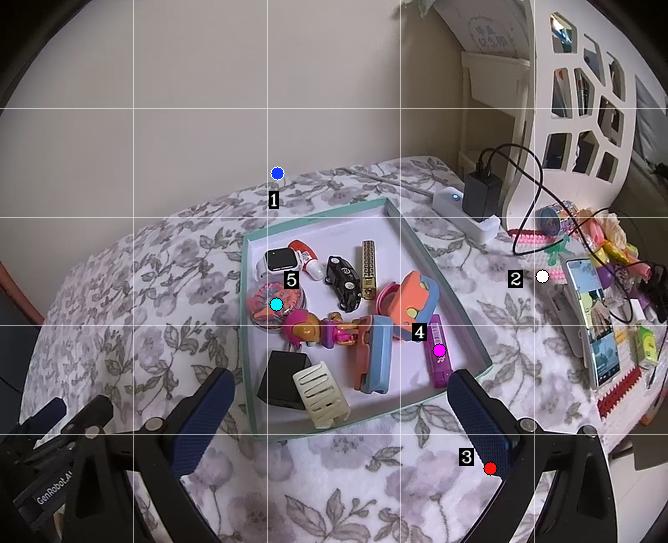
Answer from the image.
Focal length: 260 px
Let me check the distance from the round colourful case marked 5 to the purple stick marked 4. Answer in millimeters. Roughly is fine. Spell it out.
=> one hundred eighty millimetres
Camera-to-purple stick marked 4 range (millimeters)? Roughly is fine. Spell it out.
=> two hundred thirty-eight millimetres
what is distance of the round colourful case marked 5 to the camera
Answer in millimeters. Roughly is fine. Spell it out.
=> two hundred eighty millimetres
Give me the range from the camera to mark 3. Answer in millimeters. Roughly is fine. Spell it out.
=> sixty millimetres
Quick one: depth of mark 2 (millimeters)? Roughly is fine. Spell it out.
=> two hundred ninety-six millimetres
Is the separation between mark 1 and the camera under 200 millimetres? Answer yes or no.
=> no
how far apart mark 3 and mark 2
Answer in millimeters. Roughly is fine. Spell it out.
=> three hundred fifty-seven millimetres
